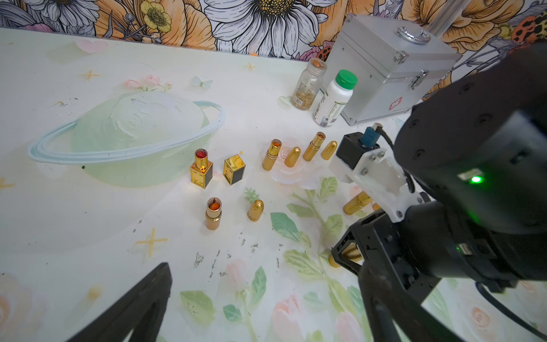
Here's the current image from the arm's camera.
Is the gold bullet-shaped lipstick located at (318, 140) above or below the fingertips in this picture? Above.
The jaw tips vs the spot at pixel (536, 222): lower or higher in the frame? Lower.
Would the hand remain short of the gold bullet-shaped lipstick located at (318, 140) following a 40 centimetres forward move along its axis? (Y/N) N.
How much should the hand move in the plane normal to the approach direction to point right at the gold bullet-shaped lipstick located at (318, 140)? Right 8.7 centimetres / down 2.6 centimetres.
